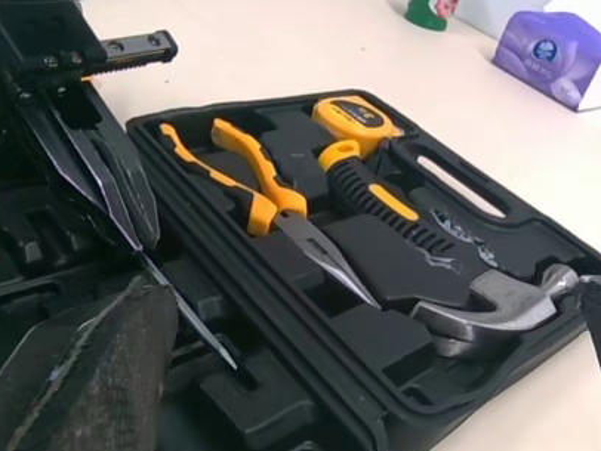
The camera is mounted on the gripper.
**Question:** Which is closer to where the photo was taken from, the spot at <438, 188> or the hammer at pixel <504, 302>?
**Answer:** the hammer at pixel <504, 302>

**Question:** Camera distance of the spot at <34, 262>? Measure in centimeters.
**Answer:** ~24.2 centimeters

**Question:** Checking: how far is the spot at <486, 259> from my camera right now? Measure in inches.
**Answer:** ~11.5 inches

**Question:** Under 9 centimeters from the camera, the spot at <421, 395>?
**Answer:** no

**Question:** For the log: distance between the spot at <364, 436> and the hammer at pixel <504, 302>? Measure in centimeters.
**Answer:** ~10.8 centimeters

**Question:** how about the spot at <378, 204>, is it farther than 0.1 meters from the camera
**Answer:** yes

